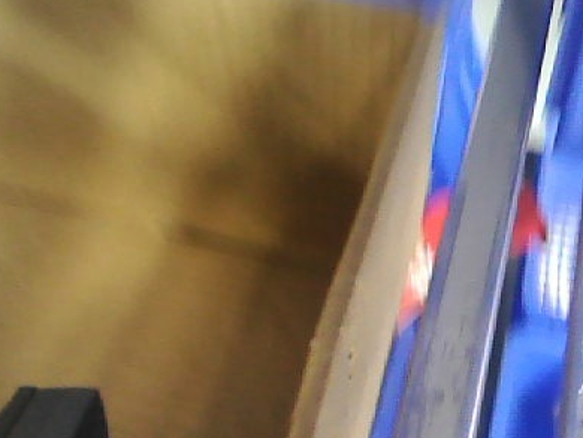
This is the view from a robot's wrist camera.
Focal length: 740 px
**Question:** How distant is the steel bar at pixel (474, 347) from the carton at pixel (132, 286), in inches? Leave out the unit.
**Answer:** 8.0

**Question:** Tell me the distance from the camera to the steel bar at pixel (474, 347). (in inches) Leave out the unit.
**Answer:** 15.0

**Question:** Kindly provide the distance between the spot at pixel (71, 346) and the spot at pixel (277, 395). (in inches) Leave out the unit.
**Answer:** 4.8

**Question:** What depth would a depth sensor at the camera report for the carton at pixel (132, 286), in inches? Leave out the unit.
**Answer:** 17.7

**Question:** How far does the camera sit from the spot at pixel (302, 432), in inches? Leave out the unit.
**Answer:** 7.7

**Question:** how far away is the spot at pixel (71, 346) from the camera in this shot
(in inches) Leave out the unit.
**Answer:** 16.8

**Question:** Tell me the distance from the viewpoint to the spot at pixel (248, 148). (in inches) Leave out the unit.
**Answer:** 15.9

